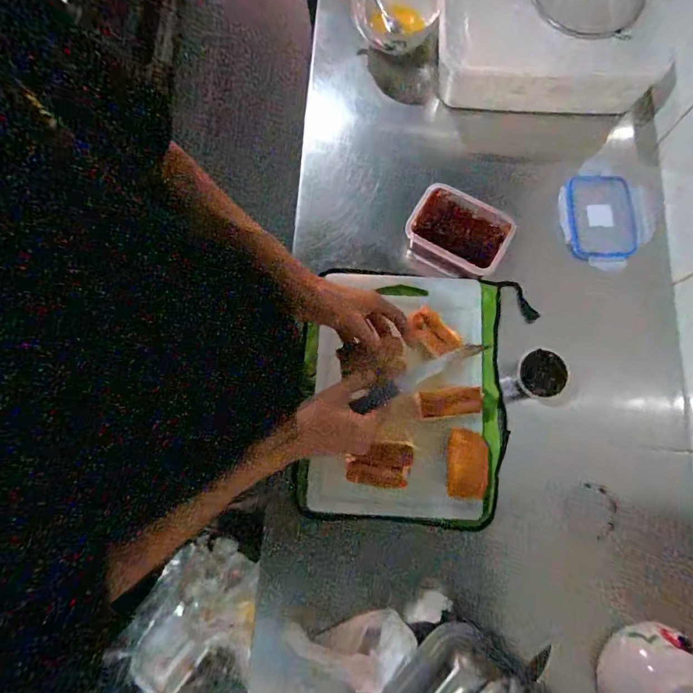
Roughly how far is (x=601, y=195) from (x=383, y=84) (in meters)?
0.44

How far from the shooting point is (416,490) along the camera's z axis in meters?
0.57

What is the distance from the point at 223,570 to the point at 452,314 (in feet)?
2.64

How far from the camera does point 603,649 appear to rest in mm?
530

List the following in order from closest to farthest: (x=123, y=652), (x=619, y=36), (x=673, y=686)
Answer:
(x=673, y=686) → (x=619, y=36) → (x=123, y=652)

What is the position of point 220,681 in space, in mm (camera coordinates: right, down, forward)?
(-261, 713, 936)

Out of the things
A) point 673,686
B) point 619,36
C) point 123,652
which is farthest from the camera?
point 123,652

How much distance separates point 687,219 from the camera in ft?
2.02

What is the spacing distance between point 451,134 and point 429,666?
31.47 inches

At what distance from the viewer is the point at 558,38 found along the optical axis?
0.63m

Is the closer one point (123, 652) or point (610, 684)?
point (610, 684)

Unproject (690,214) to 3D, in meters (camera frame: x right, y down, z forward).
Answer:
(0.543, -0.209, 0.612)

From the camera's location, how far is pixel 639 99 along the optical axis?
64.5cm

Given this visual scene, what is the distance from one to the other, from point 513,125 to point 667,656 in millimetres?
805

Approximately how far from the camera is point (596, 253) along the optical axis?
63.2cm

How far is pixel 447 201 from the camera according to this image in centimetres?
63.9

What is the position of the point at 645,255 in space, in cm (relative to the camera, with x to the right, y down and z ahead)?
(61.7, -18.7, 80.8)

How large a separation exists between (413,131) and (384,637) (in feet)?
2.60

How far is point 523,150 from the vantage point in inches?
27.69

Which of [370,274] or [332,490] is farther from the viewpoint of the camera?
[370,274]

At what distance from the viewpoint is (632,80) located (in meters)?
0.61

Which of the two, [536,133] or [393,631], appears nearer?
[393,631]

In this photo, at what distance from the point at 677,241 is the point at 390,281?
0.46 metres
